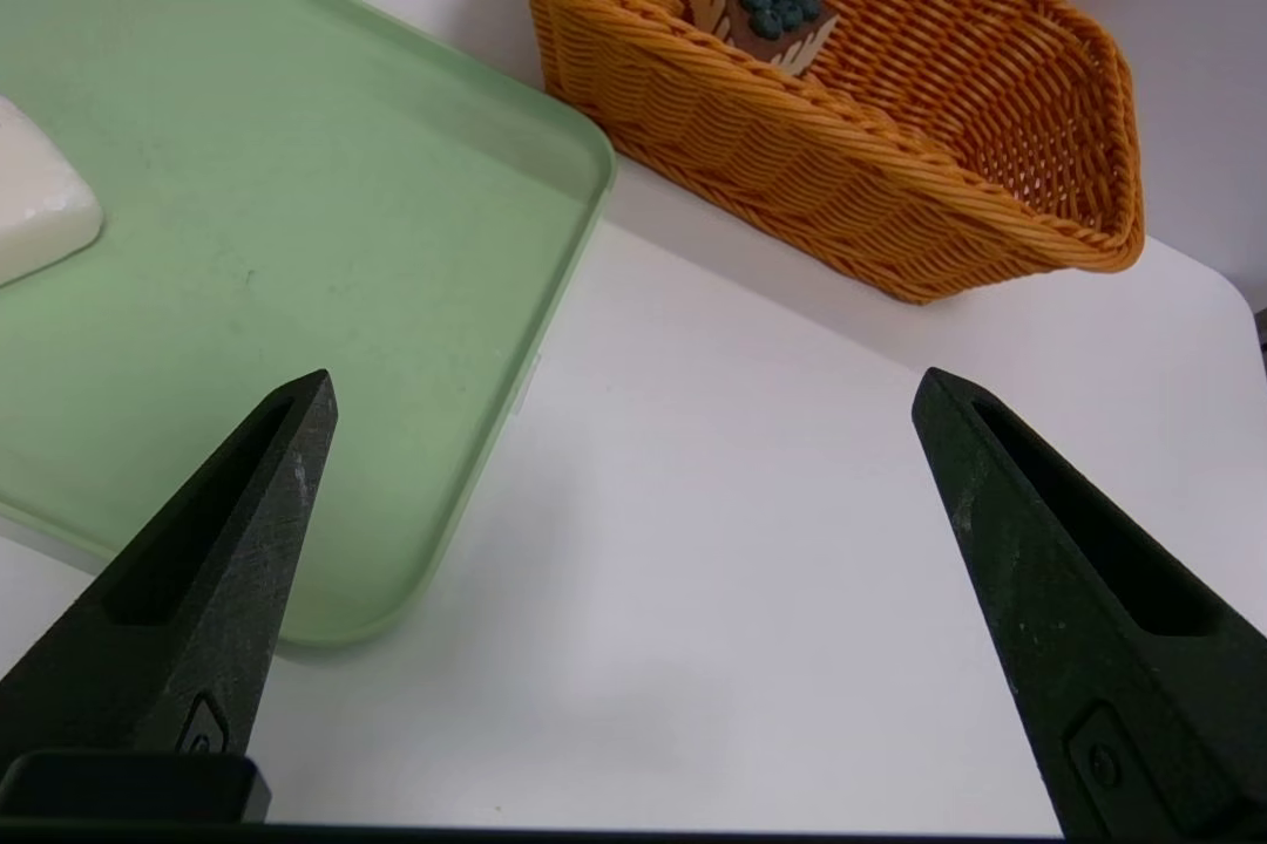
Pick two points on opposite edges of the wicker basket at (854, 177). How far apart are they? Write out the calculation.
Actual span ≈ 23.1 cm
Opposite edges: (622, 152), (1140, 152)
Span in pixels = 1140 - 622 = 518 px
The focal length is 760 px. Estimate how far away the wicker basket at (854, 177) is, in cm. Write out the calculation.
Distance = focal length · actual span / span in pixels = 760 · 23.1 / 518 = 33.9 cm
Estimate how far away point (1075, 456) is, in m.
0.367
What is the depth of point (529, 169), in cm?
34.7
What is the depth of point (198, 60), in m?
0.321
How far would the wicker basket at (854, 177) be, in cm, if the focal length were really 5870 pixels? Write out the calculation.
Distance = focal length · actual span / span in pixels = 5870 · 23.1 / 518 = 261.8 cm
